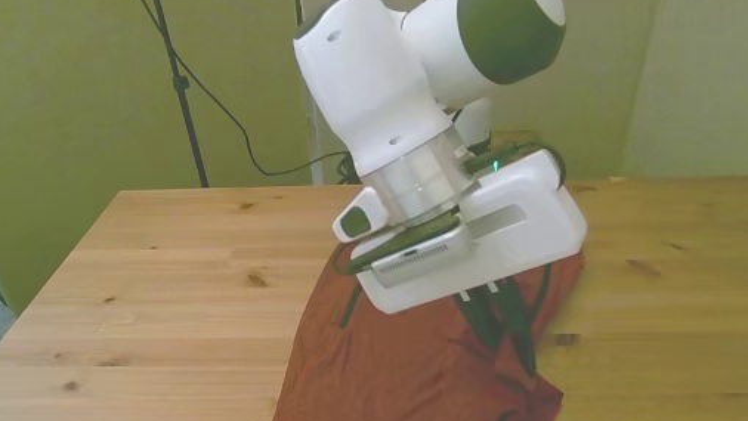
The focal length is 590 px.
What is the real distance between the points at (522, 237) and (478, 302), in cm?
7.9
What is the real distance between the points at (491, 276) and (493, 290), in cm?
1.7
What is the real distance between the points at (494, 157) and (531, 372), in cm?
19.1
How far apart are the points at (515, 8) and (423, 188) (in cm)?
14.5
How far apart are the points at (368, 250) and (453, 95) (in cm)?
14.8
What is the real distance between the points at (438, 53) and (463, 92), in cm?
3.9
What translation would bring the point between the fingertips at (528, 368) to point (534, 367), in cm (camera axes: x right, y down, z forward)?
0.2, -0.4, -1.1
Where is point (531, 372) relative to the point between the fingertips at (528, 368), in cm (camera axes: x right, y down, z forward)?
-0.1, 0.1, -1.3
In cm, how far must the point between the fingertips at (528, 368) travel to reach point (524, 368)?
1.4
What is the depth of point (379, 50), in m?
0.423
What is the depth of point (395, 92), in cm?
42.6
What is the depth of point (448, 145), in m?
0.443
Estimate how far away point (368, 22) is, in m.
0.423
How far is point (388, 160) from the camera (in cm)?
43.7
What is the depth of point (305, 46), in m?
0.436
